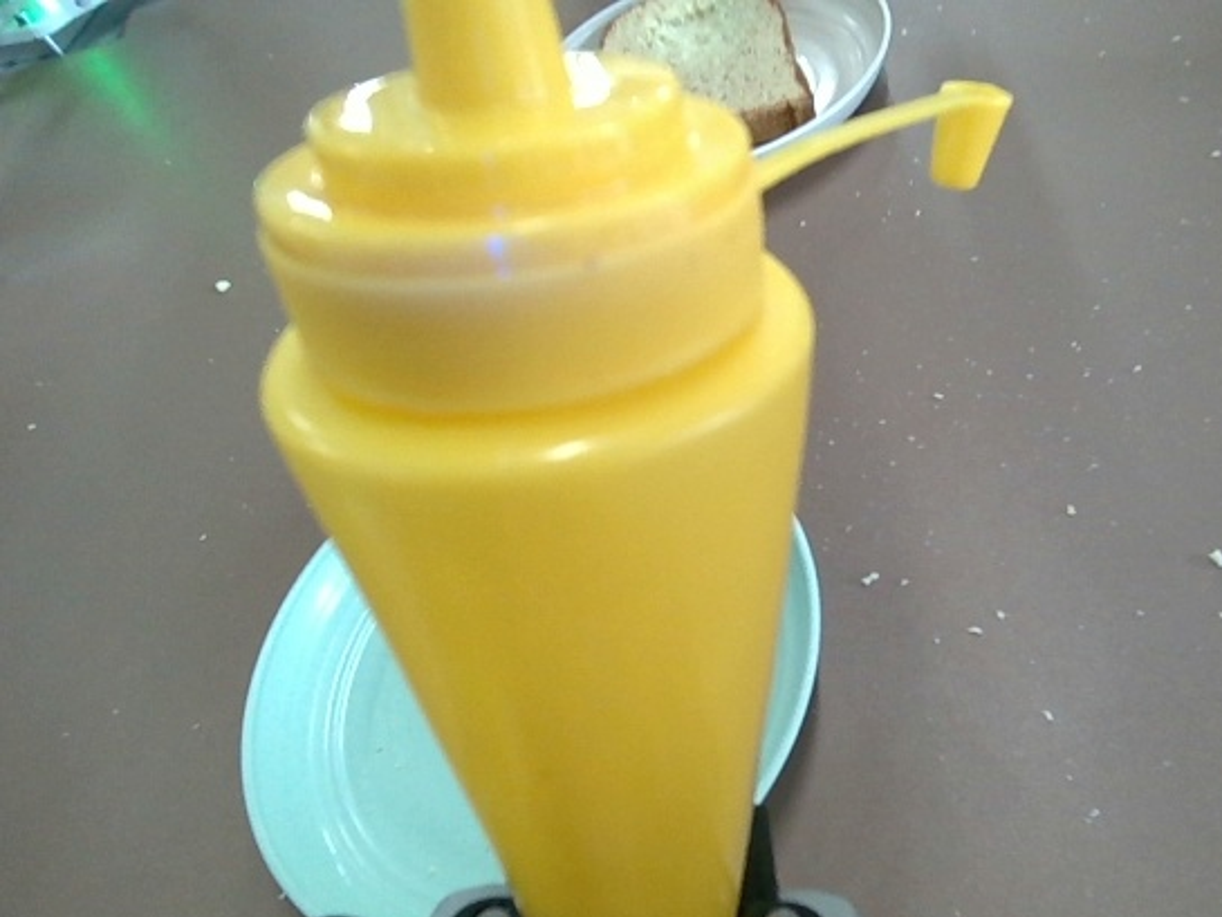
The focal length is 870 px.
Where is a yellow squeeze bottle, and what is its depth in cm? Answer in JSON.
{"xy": [534, 375], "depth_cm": 5.6}
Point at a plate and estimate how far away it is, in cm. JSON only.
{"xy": [366, 828], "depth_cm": 27.6}
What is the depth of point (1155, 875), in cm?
22.7
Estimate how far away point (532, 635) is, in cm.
6.4
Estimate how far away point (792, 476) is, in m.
0.07
